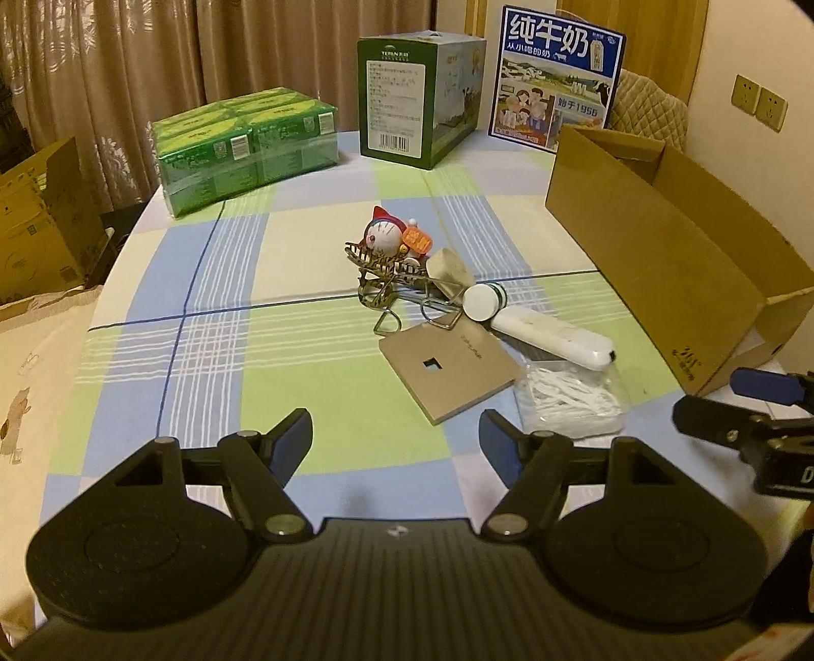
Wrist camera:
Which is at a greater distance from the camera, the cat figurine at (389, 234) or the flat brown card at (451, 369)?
cat figurine
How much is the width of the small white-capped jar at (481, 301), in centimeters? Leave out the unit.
4.0
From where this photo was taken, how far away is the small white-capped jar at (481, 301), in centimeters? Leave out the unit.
32.3
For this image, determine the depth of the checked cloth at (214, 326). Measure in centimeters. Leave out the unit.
32.6
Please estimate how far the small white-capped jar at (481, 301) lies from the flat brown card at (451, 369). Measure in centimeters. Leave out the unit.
7.0
